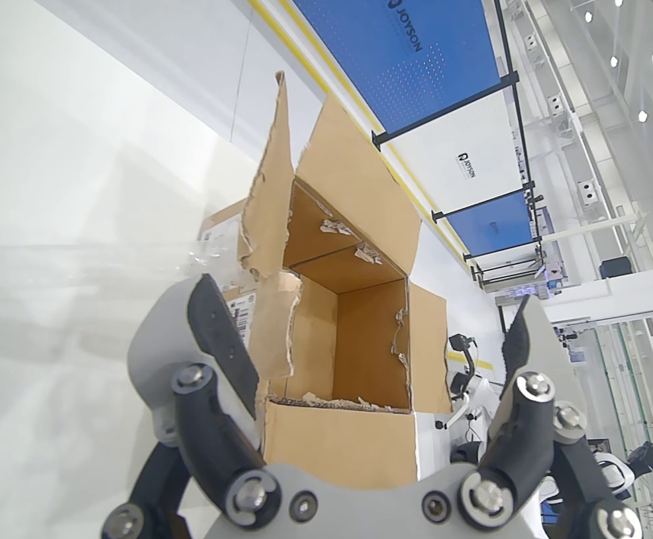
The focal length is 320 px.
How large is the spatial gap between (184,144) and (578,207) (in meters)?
6.21

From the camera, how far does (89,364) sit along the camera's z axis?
309 mm

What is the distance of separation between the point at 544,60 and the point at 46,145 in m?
6.54

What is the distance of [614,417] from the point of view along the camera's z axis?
177.37 inches

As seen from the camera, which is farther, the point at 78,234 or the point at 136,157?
the point at 136,157

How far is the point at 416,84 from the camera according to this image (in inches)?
87.84

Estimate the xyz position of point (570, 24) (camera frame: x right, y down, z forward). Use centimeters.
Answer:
(409.1, -421.6, 473.6)

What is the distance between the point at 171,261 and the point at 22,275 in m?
0.13

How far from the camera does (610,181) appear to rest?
4.71m

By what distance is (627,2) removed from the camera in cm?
382.6

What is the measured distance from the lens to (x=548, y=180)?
487.5 centimetres

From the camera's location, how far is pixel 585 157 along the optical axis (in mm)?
4664

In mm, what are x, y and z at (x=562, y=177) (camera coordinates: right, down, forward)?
(3911, -1553, 4790)

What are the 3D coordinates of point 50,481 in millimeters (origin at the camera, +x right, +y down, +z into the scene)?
(-227, 173, 263)

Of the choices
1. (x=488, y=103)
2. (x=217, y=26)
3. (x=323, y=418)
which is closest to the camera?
(x=323, y=418)

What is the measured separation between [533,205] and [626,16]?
3898mm

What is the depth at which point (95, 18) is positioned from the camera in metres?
1.05

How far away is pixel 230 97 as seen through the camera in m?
1.48

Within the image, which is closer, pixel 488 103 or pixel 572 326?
pixel 488 103

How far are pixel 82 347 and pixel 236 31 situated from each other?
180.3 centimetres

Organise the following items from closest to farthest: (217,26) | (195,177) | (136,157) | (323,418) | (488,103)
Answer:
(323,418) → (136,157) → (195,177) → (217,26) → (488,103)

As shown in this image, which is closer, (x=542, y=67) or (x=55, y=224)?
(x=55, y=224)

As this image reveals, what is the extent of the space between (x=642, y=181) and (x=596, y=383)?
11.757 feet
